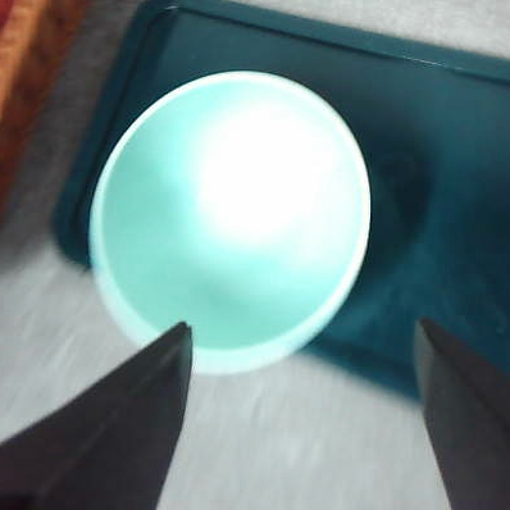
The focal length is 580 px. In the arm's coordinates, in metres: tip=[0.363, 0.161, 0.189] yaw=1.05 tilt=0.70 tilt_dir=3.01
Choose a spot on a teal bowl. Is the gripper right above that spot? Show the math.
Teal bowl: at (232, 205)
Spot straight below the gripper: (401, 352)
Error right in the image ≈ -0.082 m
Error up in the image ≈ 0.071 m
Image right, in the arm's axes = (cos(yaw), sin(yaw)) = (cos(1.05), sin(1.05)) = (0.498, 0.867)
Image up, in the arm's axes = (-sin(yaw), cos(yaw)) = (-0.867, 0.498)
Move = error right * image right + error up * image up = -0.082 * (0.498, 0.867) + 0.071 * (-0.867, 0.498) = (-0.102, -0.036) m
Goal = tip + move = (0.363, 0.161) + (-0.102, -0.036) = (0.261, 0.125) m
Distance to move = sqrt((-0.102)^2 + (-0.036)^2) = 0.108 m
Lined up (within 0.02 m)? 0.108 >= 0.02, so no
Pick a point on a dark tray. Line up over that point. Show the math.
Dark tray: at (497, 158)
Spot straight below the gripper: (401, 352)
Error right in the image ≈ 0.047 m
Error up in the image ≈ 0.088 m
Image right, in the arm's axes = (cos(yaw), sin(yaw)) = (cos(1.05), sin(1.05)) = (0.498, 0.867)
Image up, in the arm's axes = (-sin(yaw), cos(yaw)) = (-0.867, 0.498)
Move = error right * image right + error up * image up = 0.047 * (0.498, 0.867) + 0.088 * (-0.867, 0.498) = (-0.053, 0.085) m
Goal = tip + move = (0.363, 0.161) + (-0.053, 0.085) = (0.310, 0.246) m
Distance to move = sqrt((-0.053)^2 + 0.085^2) = 0.100 m
Lined up already (within 0.02 m)? 0.100 >= 0.02, so no
